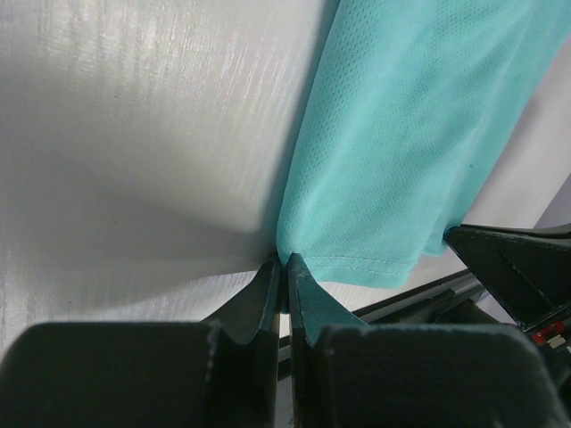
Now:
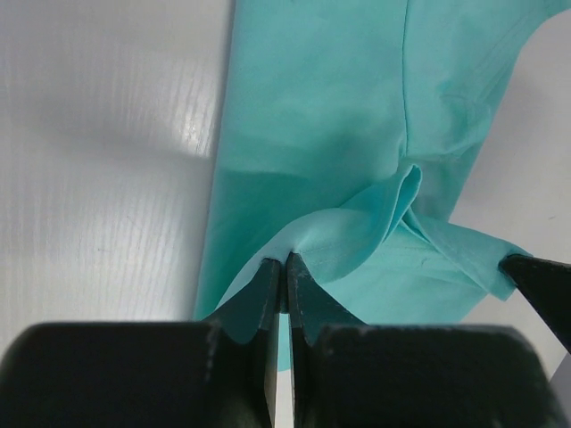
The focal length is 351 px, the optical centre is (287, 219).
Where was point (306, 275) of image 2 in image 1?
on the gripper
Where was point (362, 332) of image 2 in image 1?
on the gripper
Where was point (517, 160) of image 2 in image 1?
out of view
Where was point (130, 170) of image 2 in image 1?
out of view
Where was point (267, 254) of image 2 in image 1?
moved
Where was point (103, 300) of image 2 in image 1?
out of view
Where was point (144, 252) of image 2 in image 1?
out of view
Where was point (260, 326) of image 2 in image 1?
on the gripper
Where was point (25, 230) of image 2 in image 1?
out of view
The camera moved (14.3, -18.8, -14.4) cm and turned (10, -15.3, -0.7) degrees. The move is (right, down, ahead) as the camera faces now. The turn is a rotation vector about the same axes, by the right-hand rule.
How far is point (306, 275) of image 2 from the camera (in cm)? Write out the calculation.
Match in image 1: it moves with the camera, so can't triangulate
Depth ≈ 11.2 cm
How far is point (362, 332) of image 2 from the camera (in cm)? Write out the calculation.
Match in image 1: it moves with the camera, so can't triangulate
Depth ≈ 3.3 cm
